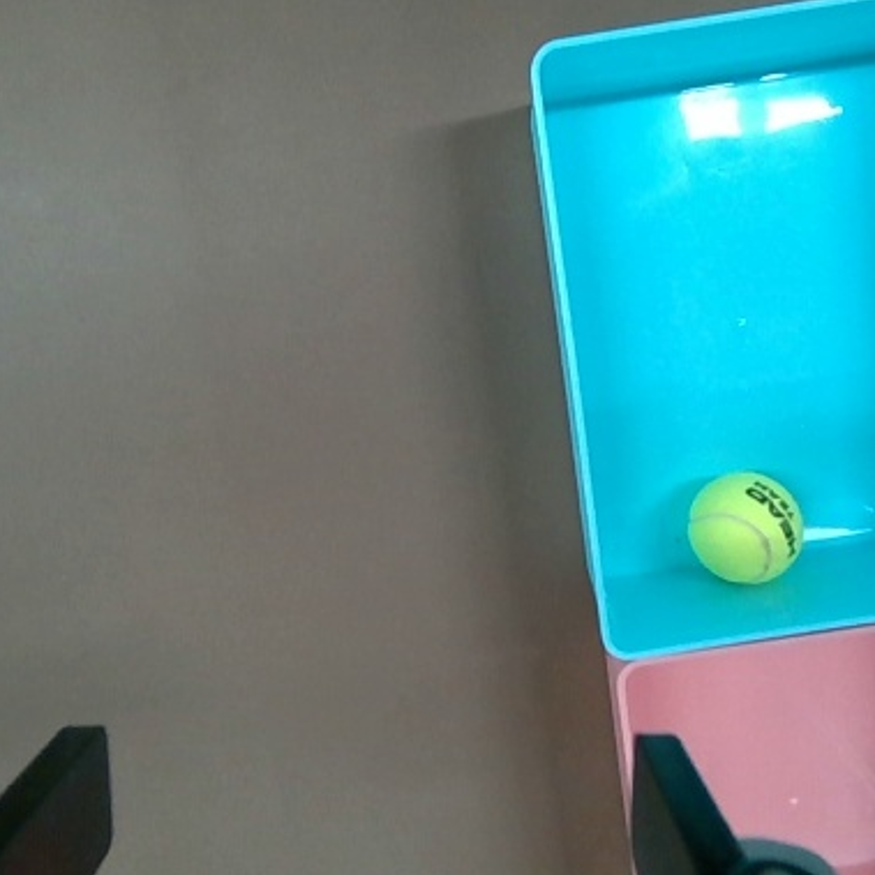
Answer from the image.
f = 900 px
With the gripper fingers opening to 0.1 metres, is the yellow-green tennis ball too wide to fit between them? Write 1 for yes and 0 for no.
0
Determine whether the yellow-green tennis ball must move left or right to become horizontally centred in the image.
left
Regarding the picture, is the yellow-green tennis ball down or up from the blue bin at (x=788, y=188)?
down
